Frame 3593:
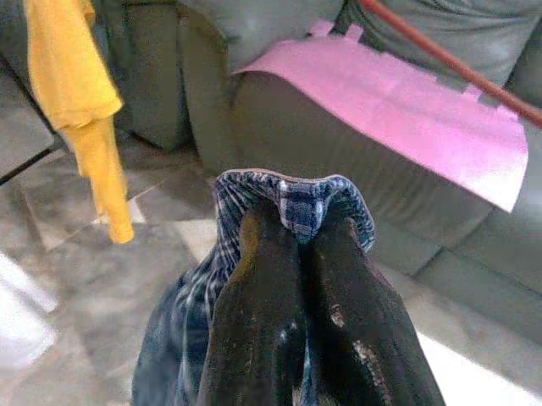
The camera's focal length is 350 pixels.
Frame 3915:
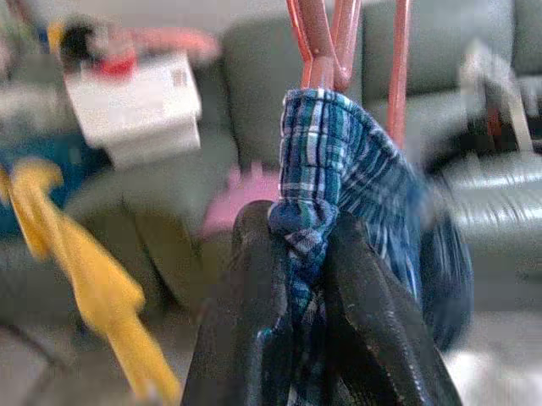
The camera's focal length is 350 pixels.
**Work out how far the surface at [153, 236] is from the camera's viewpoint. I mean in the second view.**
Looks like 38.2in.

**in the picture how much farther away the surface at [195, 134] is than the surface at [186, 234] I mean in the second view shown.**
The surface at [195, 134] is 8.9in farther back.

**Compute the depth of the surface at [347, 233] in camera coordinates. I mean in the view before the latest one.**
Approximately 2.9in.

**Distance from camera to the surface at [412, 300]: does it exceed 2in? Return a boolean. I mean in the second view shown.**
True

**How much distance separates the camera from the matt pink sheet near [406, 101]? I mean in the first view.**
Roughly 26.6in.

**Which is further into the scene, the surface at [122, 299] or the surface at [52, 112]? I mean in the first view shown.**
That would be the surface at [122, 299].

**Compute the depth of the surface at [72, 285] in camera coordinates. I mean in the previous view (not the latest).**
Roughly 31.2in from the viewpoint.

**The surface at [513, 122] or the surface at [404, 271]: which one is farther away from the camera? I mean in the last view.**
The farther one is the surface at [513, 122].

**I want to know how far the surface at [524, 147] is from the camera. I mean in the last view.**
The surface at [524, 147] sits about 11.6in away.

